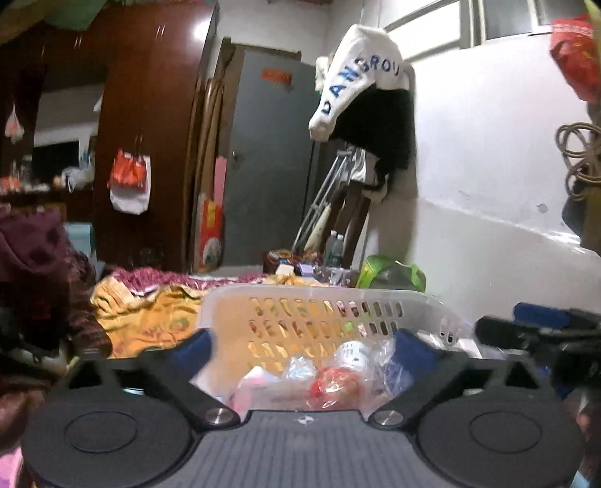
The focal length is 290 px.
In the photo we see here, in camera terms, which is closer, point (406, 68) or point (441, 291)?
point (441, 291)

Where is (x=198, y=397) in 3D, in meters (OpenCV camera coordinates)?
(-0.026, 0.039, 0.063)

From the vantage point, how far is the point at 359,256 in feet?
5.450

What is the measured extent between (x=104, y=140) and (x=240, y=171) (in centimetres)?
122.9

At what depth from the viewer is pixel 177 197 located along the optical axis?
206.2 centimetres

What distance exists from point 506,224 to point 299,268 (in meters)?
1.070

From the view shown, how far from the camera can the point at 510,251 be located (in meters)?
0.703

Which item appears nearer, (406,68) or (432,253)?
(432,253)

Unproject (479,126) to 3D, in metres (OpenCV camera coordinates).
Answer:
(0.634, -0.435, 0.820)

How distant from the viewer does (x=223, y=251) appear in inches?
101.48

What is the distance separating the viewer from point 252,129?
2382 mm

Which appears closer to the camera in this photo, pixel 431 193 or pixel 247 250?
pixel 431 193

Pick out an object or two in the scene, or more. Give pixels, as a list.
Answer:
- red-wrapped ball (334,385)

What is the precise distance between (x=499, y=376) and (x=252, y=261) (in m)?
2.671

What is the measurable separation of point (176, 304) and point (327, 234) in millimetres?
1072

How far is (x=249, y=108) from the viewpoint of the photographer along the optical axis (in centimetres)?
231.5

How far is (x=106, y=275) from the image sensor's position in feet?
3.496

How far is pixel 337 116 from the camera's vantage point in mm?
1022
